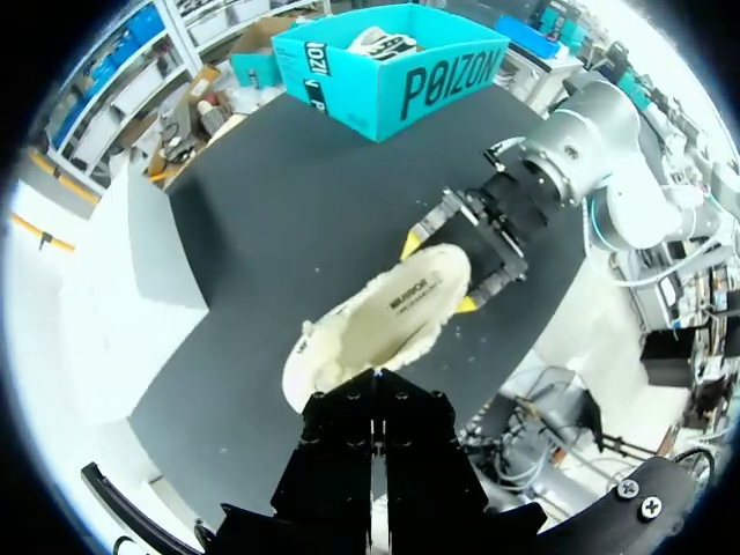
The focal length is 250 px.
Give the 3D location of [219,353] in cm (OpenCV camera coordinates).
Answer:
(-22.2, 9.7, 28.2)

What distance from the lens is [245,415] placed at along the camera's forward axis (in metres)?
0.268

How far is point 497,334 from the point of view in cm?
30.5

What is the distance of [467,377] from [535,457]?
0.830 m

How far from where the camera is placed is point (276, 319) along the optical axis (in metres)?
0.297

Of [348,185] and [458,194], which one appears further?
[348,185]

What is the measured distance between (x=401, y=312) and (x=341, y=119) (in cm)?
34.1

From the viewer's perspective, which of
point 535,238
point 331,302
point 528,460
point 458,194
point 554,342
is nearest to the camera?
point 458,194

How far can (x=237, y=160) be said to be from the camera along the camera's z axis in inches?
13.44

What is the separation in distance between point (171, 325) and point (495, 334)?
459mm

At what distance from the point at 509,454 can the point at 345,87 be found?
126.9cm

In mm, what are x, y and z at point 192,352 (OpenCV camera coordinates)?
(-276, 101, 279)

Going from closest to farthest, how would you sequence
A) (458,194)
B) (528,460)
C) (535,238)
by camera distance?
(458,194), (535,238), (528,460)

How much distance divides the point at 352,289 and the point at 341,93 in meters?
0.306

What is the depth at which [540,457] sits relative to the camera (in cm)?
61.7

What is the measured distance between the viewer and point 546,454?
63.2cm

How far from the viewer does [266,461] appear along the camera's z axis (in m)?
0.255

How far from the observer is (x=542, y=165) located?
0.600 ft

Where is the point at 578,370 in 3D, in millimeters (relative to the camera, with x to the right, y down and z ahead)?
(1213, 520, 1027)

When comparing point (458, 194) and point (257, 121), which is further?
point (257, 121)

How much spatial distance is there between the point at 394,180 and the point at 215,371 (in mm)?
383

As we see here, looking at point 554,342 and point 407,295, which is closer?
point 407,295

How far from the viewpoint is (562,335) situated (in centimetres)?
105.8
